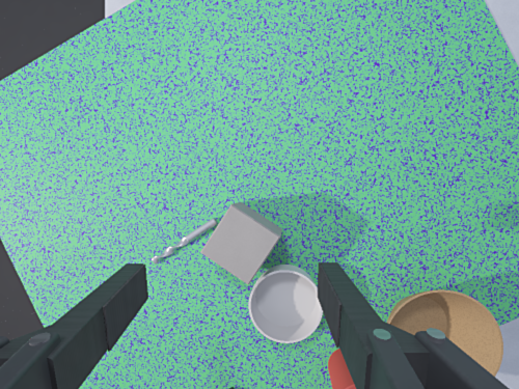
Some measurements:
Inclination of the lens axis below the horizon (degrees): 84
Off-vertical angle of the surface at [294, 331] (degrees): 5
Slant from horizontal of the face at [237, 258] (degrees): 0
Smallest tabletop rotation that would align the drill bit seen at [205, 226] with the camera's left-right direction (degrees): 33
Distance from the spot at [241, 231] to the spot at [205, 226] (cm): 5.4
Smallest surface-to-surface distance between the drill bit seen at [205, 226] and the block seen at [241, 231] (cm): 0.7
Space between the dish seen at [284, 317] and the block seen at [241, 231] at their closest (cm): 0.6
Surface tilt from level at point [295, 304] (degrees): 0
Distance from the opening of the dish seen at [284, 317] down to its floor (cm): 2.2
